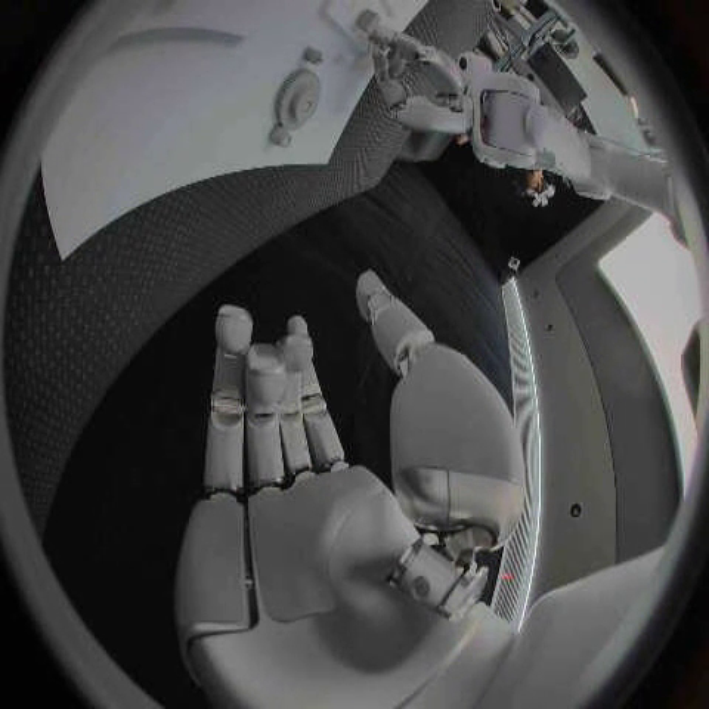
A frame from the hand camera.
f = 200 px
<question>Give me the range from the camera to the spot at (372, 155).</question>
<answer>About 45.2 cm.</answer>
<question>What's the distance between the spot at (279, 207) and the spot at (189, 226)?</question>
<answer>About 17.4 cm.</answer>
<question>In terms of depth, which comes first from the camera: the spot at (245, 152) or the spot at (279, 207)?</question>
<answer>The spot at (245, 152).</answer>
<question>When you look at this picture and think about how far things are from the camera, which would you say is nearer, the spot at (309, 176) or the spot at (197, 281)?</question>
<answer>The spot at (197, 281).</answer>
